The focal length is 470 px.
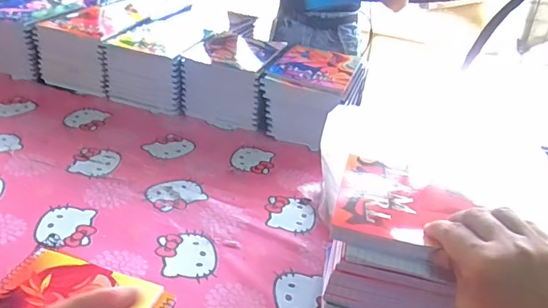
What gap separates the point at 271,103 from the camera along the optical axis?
85.5cm

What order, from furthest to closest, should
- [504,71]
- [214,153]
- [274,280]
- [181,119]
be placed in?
[504,71]
[181,119]
[214,153]
[274,280]

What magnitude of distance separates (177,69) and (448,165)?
52.3 cm

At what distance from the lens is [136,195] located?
0.69 m

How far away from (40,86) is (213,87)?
14.84 inches

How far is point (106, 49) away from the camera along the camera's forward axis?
36.36 inches

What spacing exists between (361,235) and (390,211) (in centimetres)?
3.8

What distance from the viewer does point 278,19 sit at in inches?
58.23

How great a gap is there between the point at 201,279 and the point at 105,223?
0.546ft

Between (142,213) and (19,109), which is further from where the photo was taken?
(19,109)

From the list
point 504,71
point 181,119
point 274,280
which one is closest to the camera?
point 274,280

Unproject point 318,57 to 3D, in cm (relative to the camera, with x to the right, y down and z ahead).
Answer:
(9.0, -19.4, 95.2)

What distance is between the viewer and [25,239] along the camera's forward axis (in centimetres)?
58.8

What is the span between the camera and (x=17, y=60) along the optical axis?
977 mm

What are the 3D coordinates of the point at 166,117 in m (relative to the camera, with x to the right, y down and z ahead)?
(-0.210, -0.072, 0.929)

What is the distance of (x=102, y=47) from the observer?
92.3 centimetres

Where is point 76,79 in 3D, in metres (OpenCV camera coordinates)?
(-0.403, -0.153, 0.968)

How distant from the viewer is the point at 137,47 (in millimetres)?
910

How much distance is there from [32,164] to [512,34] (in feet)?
5.41

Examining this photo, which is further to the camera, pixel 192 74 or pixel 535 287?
pixel 192 74

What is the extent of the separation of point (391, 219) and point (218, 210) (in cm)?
34.6

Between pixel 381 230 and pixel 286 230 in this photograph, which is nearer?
pixel 381 230

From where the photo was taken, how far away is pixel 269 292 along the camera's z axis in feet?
1.82
